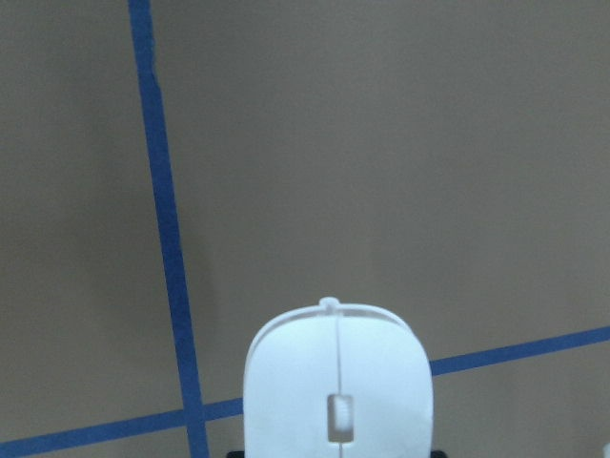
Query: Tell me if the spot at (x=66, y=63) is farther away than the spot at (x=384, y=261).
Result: No
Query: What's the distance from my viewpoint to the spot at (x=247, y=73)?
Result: 224 mm
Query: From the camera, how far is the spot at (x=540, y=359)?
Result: 284 mm
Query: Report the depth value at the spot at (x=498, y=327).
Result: 276 mm
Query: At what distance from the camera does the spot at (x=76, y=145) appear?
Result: 212 mm
